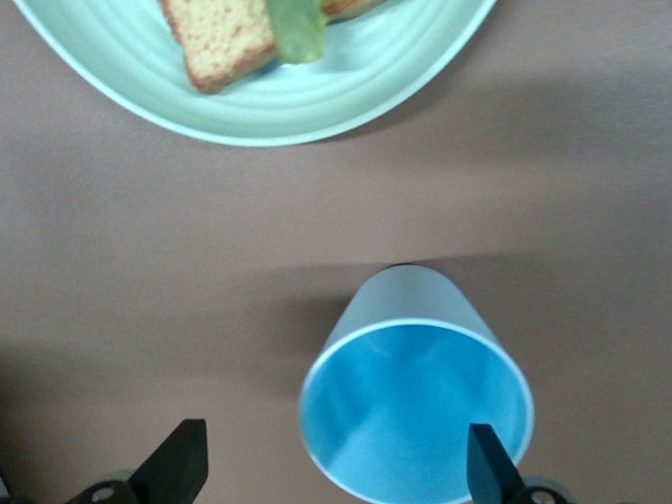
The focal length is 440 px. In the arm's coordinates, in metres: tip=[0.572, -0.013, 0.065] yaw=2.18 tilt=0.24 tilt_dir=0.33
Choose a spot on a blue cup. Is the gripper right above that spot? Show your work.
Blue cup: pixel (409, 370)
Where the gripper would land: (338, 446)
Gap right in the image ≈ 0.028 m
Gap up in the image ≈ -0.006 m, ignoring height (the point only appears above the landing spot because of the viewpoint)
Image right, in the arm's axes = (cos(yaw), sin(yaw)) = (cos(2.18), sin(2.18)) = (-0.572, 0.820)
Image up, in the arm's axes = (-sin(yaw), cos(yaw)) = (-0.820, -0.572)
Move = gap right × image right + gap up × image up = 0.028 × (-0.572, 0.820) + (-0.006) × (-0.820, -0.572) = (-0.011, 0.026) m
Target = tip + move = (0.572, -0.013) + (-0.011, 0.026) = (0.561, 0.013) m
Distance to move = √((-0.011)² + 0.026²) = 0.028 m
Lined up (within 0.02 m)? 0.028 ≥ 0.02, so no
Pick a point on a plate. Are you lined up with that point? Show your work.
Plate: pixel (386, 52)
Where the gripper would land: (338, 446)
Gap right in the image ≈ 0.018 m
Gap up in the image ≈ 0.141 m
Image right, in the arm's axes = (cos(yaw), sin(yaw)) = (cos(2.18), sin(2.18)) = (-0.572, 0.820)
Image up, in the arm's axes = (-sin(yaw), cos(yaw)) = (-0.820, -0.572)
Move = gap right × image right + gap up × image up = 0.018 × (-0.572, 0.820) + 0.141 × (-0.820, -0.572) = (-0.126, -0.066) m
Target = tip + move = (0.572, -0.013) + (-0.126, -0.066) = (0.446, -0.079) m
Distance to move = √((-0.126)² + (-0.066)²) = 0.142 m
Lined up (within 0.02 m)? 0.142 ≥ 0.02, so no
